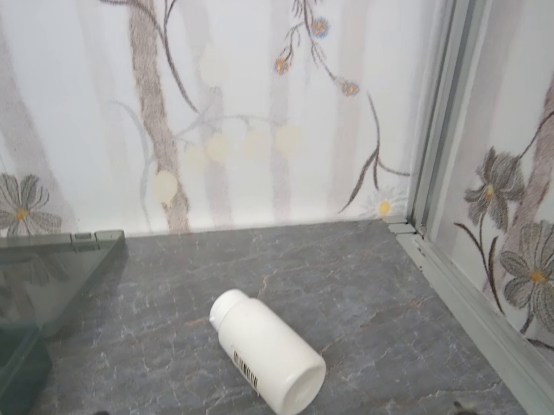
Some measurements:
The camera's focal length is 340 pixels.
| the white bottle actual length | 0.110 metres |
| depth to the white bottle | 0.234 metres |
